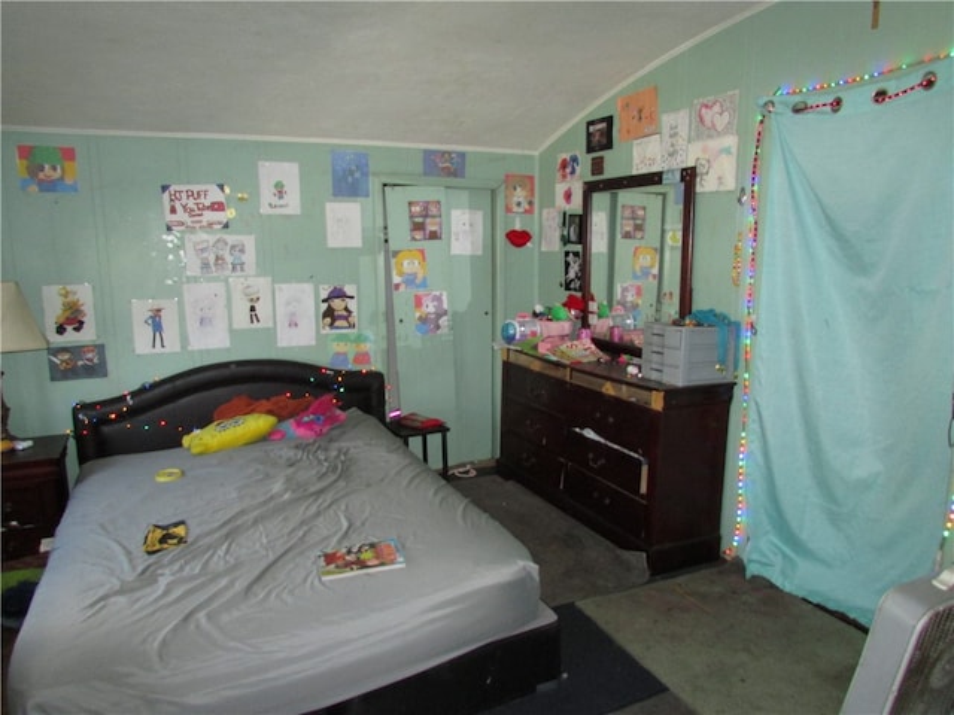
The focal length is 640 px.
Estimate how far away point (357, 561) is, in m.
2.160
